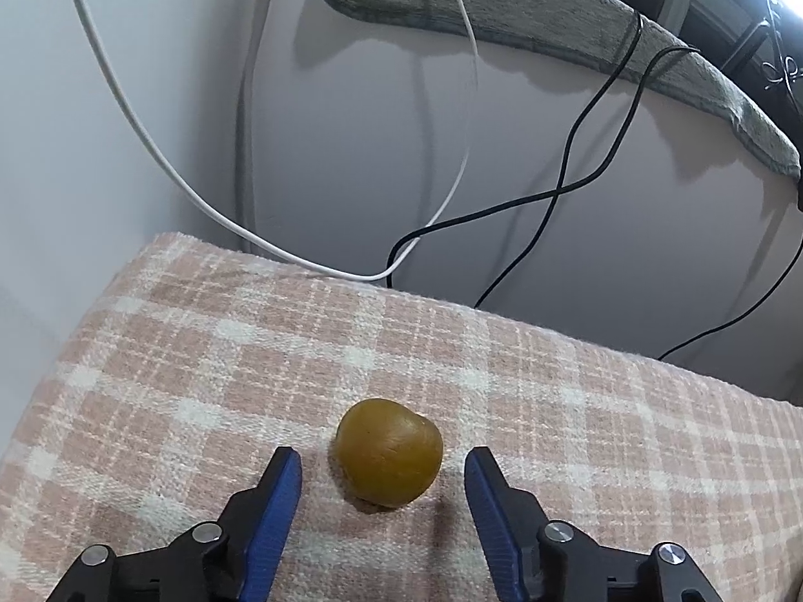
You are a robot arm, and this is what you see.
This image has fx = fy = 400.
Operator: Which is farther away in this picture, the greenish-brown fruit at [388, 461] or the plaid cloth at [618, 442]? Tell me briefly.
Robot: The plaid cloth.
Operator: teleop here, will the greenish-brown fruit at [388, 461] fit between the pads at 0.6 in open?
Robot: nope
